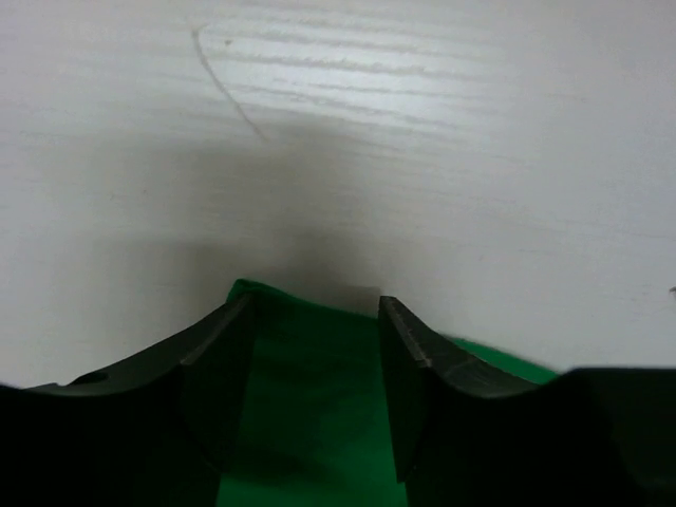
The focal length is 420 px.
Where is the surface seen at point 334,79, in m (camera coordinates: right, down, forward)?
(0.001, -0.057, 0.133)

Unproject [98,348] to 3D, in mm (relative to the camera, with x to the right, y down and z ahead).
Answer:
(-87, 34, 154)

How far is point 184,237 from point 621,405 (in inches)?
5.33

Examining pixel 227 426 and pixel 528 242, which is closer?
pixel 227 426

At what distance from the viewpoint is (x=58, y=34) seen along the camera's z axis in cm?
12.4

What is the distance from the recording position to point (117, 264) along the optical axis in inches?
5.72

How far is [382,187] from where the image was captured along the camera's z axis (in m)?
0.14

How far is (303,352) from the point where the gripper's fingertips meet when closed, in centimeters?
2.2

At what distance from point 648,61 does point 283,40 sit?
0.401 ft

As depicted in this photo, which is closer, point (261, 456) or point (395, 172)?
point (395, 172)

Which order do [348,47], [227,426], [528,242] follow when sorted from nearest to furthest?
1. [227,426]
2. [348,47]
3. [528,242]

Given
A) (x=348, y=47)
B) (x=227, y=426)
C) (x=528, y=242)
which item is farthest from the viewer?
(x=528, y=242)

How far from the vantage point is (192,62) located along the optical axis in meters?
0.13

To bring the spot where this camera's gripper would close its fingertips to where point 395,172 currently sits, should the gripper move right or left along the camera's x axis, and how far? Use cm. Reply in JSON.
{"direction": "right", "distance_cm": 2.8}

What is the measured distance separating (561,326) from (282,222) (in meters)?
0.12

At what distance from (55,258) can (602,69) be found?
0.650 feet

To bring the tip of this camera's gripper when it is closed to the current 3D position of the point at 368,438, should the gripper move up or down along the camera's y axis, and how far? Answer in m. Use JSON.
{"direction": "down", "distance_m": 0.058}

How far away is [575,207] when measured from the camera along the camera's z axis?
0.15 meters

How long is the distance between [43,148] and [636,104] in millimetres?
200

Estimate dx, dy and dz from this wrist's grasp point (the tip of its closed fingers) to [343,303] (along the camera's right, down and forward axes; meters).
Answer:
(0.011, 0.001, 0.007)

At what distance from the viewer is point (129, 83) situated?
0.13 meters

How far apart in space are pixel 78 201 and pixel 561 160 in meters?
0.17

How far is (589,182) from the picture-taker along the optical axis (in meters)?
0.15

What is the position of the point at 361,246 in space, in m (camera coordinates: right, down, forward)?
(0.011, -0.004, 0.150)

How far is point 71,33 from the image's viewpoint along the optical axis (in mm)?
124

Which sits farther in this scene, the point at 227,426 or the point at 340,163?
the point at 340,163

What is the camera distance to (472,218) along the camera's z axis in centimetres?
15.0
